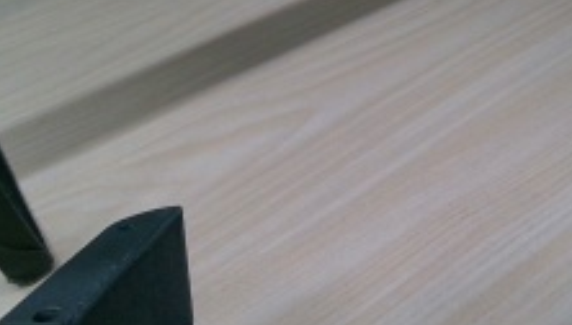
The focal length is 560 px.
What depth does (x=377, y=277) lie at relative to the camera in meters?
0.179

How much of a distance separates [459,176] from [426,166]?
0.55 inches

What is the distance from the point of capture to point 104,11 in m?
0.366

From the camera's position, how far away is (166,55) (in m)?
0.312

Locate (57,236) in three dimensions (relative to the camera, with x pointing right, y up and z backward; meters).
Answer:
(-0.083, -0.028, -0.217)

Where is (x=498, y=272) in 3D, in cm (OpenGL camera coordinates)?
(6.9, -3.5, -17.3)

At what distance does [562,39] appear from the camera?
269mm

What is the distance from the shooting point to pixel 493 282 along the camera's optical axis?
0.170m

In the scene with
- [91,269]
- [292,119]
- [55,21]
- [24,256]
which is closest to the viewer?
[91,269]

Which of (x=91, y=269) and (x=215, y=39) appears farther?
(x=215, y=39)

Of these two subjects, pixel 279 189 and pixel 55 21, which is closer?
pixel 279 189

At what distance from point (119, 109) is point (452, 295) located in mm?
181

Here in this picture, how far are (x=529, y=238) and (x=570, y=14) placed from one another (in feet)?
0.535

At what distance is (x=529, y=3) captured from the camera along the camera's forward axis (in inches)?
11.80

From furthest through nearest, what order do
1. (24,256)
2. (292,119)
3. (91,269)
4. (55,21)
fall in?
1. (55,21)
2. (292,119)
3. (24,256)
4. (91,269)

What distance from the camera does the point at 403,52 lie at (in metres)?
0.280

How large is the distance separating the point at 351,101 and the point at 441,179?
0.065m

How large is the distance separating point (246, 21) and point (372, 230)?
6.98 inches

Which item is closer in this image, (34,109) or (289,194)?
(289,194)

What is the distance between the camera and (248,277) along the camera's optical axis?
189mm

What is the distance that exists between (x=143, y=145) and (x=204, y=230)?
0.062m

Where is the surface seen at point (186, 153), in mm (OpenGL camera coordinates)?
(-41, 3, -244)

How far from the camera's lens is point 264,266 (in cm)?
19.2
